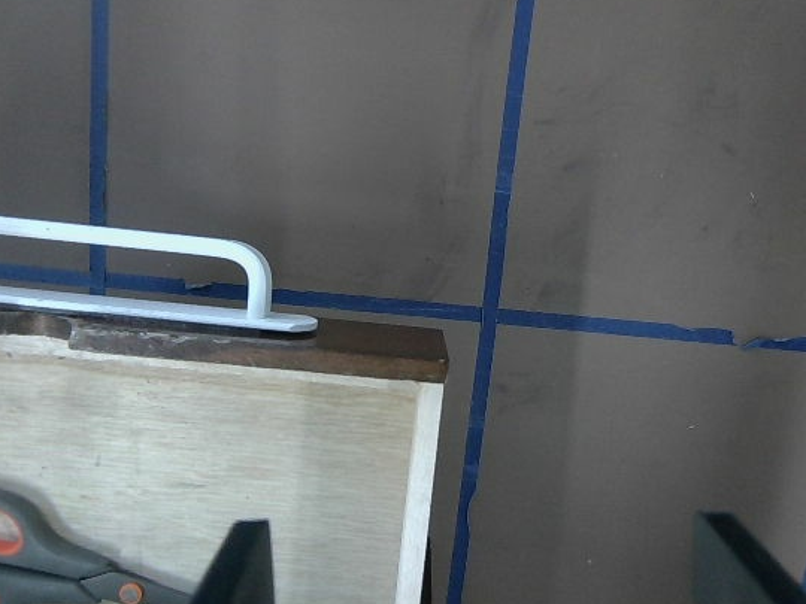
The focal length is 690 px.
Query: In which direction and by how much should the end effector translate sideways to align with the scissors? In centimetres, please. A rough figure will do. Tell me briefly.
Result: Should be 21 centimetres to the left.
Query: Going 9 centimetres along the direction the fingers point: short of the scissors still?
Result: yes
